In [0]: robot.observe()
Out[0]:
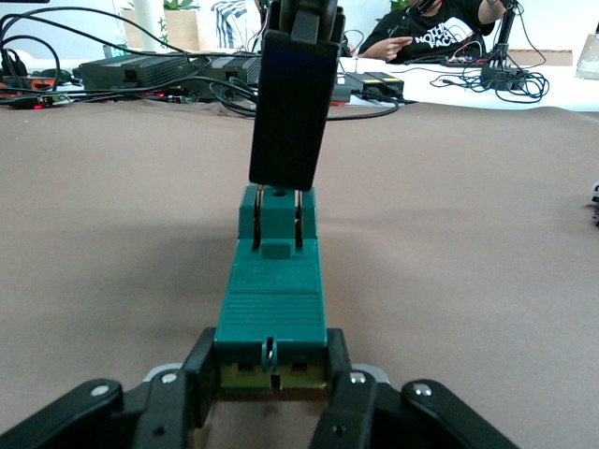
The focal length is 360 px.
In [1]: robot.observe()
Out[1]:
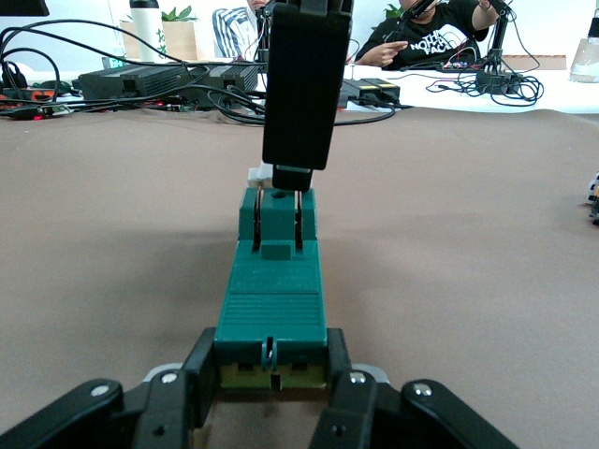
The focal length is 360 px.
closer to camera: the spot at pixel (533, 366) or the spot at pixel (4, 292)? the spot at pixel (533, 366)
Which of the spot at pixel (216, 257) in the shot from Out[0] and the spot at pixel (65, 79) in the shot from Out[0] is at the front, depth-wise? the spot at pixel (216, 257) in the shot from Out[0]
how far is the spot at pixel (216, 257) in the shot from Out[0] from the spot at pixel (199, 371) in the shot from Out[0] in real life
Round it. 4 inches
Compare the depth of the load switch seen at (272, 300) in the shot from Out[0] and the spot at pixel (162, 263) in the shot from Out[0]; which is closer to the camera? the load switch seen at (272, 300) in the shot from Out[0]
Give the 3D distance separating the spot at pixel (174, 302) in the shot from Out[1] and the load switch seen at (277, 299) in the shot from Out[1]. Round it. 3 inches
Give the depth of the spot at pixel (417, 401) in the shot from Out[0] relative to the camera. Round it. 4 inches
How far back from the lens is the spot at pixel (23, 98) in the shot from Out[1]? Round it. 26 inches
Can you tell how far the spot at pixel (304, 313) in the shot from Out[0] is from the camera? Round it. 6 inches
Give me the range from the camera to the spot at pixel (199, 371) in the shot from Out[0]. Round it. 5 inches
